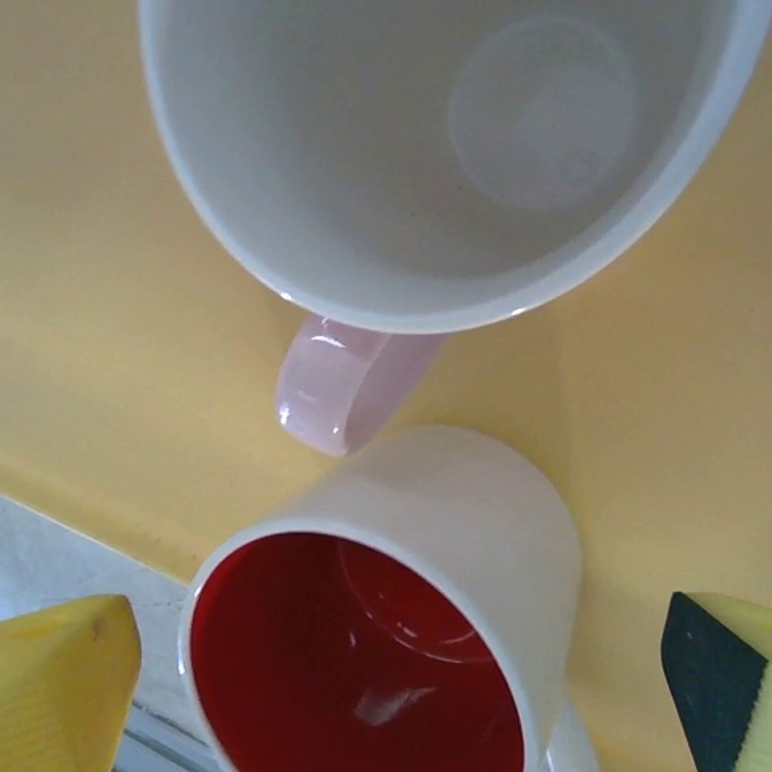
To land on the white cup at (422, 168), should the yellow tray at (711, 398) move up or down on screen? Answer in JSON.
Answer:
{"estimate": "up"}
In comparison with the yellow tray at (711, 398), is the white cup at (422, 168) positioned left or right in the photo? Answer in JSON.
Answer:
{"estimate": "left"}
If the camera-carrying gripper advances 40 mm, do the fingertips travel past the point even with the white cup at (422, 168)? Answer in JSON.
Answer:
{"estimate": false}
